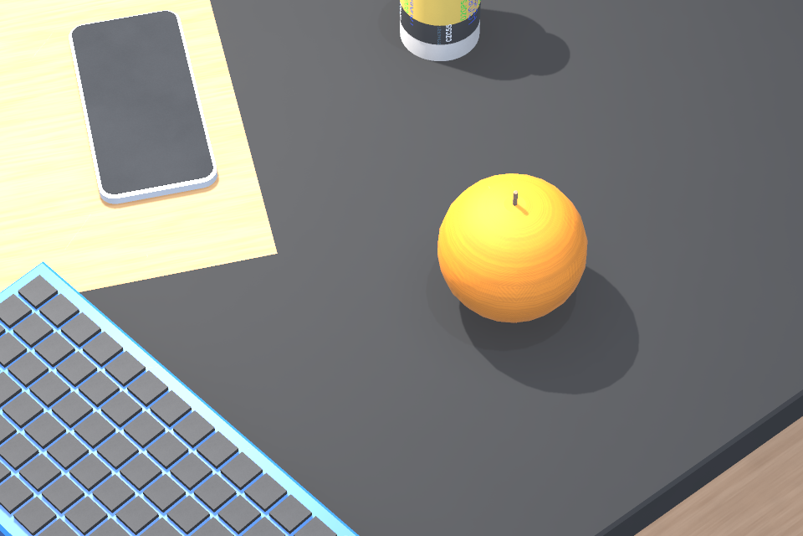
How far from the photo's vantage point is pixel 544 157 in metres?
1.26

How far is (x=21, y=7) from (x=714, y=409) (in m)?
0.52

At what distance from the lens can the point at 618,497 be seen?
44.01 inches

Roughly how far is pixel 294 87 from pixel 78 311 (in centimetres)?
21.9

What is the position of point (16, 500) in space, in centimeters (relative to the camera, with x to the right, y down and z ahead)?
(-20.3, 12.3, 109.9)

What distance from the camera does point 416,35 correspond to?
1303 millimetres

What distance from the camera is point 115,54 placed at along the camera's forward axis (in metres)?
1.31

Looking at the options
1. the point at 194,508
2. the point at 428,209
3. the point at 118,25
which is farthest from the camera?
the point at 118,25

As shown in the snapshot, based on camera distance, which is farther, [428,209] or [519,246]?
[428,209]

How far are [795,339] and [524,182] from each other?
0.18 meters

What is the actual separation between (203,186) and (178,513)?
9.31 inches

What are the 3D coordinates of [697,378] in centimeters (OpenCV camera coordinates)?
(16.6, 6.2, 116.5)

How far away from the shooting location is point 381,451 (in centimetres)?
113.6

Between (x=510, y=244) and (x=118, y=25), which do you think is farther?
(x=118, y=25)

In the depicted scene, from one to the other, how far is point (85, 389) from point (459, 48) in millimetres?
338

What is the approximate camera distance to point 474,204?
3.767 feet

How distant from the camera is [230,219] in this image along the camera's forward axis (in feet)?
4.06

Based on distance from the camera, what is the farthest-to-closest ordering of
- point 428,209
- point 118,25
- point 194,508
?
point 118,25, point 428,209, point 194,508

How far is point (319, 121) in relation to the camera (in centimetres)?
128.4

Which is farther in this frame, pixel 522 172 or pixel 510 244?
pixel 522 172

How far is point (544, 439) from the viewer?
114.1 cm

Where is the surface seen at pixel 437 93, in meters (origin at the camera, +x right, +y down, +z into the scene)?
(0.023, -0.109, 1.298)

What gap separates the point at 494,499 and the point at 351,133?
274mm
